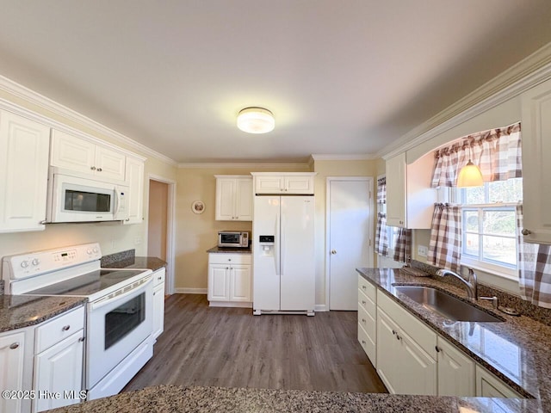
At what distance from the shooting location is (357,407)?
0.65m

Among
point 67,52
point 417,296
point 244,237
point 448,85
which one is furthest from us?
point 244,237

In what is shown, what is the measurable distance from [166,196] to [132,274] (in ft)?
8.72

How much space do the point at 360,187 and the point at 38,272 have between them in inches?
150

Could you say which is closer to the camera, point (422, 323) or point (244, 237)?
point (422, 323)

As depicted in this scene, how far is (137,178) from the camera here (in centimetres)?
269

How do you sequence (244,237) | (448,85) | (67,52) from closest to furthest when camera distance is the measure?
(67,52) → (448,85) → (244,237)

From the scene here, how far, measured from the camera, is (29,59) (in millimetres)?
1435

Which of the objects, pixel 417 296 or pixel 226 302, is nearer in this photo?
pixel 417 296

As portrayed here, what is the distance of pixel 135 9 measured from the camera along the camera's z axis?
106cm

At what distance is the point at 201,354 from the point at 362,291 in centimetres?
190

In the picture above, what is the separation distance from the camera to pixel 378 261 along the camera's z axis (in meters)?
3.44

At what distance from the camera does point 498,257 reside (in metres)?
1.73

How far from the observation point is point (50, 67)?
151 centimetres

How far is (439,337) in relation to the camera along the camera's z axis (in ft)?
4.23

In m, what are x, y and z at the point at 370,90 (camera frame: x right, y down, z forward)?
(0.74, -0.90, 1.73)

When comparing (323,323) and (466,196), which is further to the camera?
(323,323)

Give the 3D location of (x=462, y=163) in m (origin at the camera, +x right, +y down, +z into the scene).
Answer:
(1.59, -0.36, 1.90)

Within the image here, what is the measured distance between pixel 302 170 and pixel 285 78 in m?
2.73

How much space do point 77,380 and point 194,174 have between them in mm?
3414

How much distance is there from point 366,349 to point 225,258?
232cm

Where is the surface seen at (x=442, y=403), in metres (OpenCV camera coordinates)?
(0.50, 0.59, 0.67)

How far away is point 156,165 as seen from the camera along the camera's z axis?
368 centimetres
